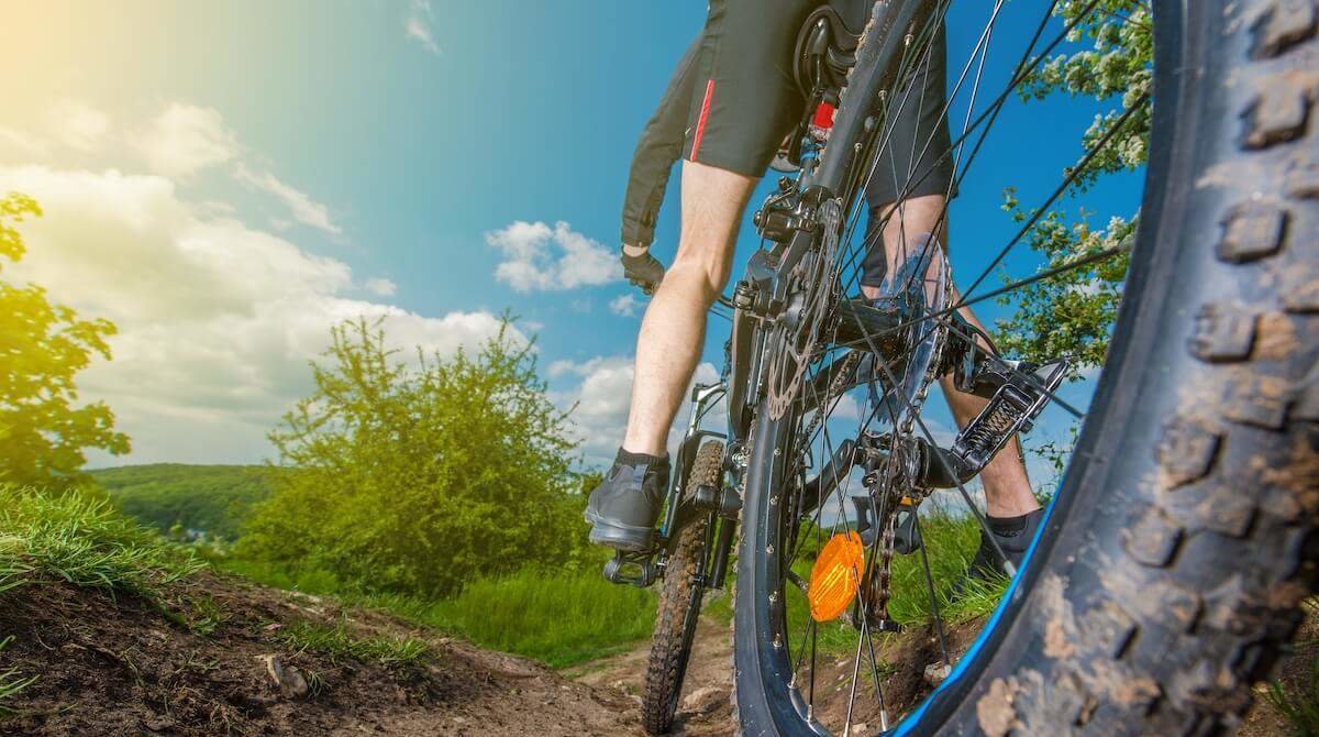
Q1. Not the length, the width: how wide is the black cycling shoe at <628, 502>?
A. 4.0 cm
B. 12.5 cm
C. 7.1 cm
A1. B

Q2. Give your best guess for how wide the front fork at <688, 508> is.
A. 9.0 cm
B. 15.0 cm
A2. B

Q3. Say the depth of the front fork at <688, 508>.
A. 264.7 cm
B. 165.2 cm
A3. B

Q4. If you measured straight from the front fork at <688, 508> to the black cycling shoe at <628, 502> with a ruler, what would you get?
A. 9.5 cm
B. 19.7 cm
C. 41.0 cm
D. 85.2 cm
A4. B

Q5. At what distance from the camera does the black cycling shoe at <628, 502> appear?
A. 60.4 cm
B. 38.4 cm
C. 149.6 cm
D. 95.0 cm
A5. C

